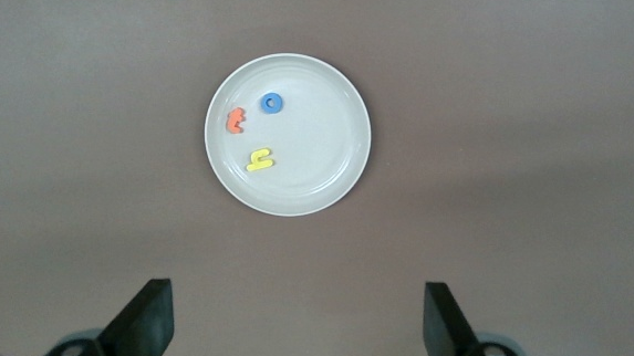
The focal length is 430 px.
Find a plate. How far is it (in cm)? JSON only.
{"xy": [287, 125], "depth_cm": 53.0}
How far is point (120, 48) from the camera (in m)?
0.516
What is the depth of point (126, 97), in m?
0.527
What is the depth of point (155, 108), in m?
0.530
